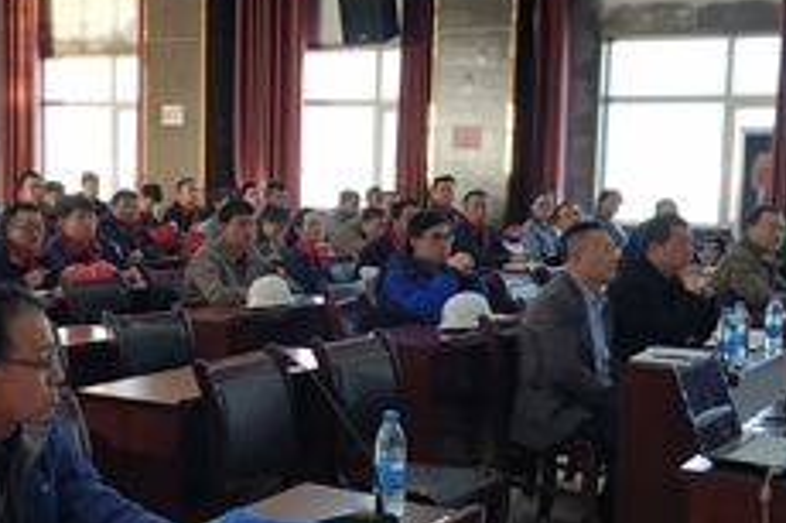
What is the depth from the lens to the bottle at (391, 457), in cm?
292.8
